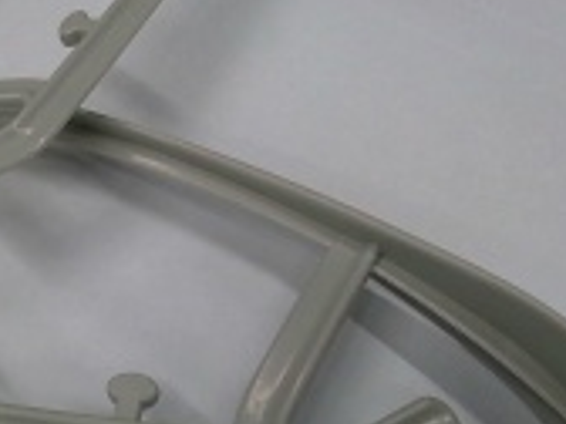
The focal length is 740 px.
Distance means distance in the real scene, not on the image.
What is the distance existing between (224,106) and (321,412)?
0.093 meters

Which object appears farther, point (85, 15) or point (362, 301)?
point (85, 15)

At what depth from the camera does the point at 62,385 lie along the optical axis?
152 mm

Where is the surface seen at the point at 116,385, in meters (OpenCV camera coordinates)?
(-0.036, 0.037, 0.152)

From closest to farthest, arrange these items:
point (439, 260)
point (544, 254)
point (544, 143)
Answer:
point (439, 260) → point (544, 254) → point (544, 143)

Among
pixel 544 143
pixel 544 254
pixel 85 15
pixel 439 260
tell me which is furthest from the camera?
pixel 85 15

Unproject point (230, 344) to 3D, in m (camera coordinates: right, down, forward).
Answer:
(-0.012, 0.030, 0.161)

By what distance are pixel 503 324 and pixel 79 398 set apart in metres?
0.087

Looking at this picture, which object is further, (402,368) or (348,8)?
(348,8)

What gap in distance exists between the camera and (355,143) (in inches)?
7.92

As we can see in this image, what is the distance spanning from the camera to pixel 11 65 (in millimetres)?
214

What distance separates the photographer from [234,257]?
0.578 feet

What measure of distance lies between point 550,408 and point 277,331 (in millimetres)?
53

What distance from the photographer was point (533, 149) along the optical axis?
20.3 centimetres

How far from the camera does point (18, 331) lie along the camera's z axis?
15.9 cm

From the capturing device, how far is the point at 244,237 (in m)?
0.180

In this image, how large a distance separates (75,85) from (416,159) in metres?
0.089

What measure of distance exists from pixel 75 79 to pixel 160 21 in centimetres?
7.0

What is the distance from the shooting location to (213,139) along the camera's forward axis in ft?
0.655

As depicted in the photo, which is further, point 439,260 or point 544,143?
point 544,143

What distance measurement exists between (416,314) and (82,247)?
0.262 feet

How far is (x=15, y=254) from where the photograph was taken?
17.3 cm

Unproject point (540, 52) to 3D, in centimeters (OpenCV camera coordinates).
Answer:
(7.2, -4.5, 22.7)
